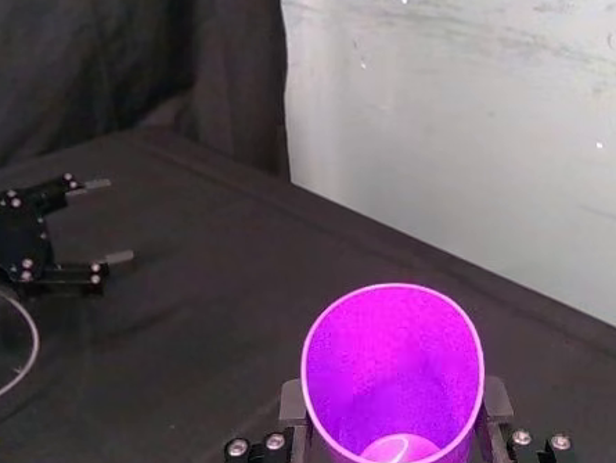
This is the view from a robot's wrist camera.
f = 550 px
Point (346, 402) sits one hundred ninety-five millimetres from the camera.
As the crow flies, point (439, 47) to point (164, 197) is four hundred thirty-eight millimetres.
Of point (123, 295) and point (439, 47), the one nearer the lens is point (123, 295).
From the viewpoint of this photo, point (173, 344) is four hundred seventy-two millimetres away.
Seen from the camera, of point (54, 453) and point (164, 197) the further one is point (164, 197).
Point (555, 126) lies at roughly six hundred eighty-two millimetres from the camera.
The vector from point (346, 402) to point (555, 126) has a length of six hundred ten millimetres.
